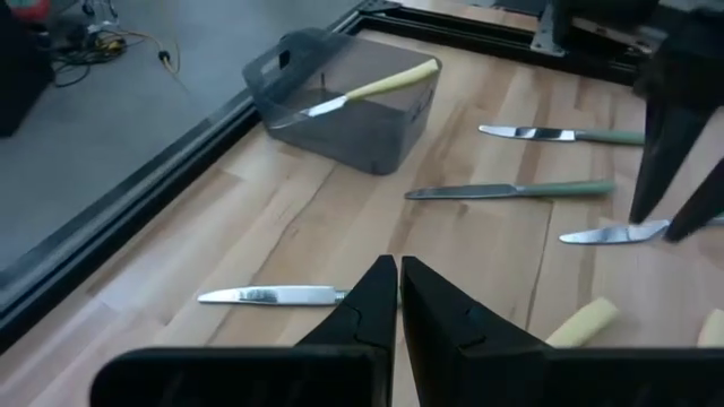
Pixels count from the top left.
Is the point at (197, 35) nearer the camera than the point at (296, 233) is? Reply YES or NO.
NO.
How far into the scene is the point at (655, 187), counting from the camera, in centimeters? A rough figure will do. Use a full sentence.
The picture puts the point at (655, 187) at a depth of 17cm.
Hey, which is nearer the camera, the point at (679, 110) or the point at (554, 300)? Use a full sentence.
When the point at (679, 110) and the point at (554, 300) are compared by distance to the camera, the closer is the point at (679, 110).
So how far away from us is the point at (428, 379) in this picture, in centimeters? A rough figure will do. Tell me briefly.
The point at (428, 379) is at a depth of 8cm.
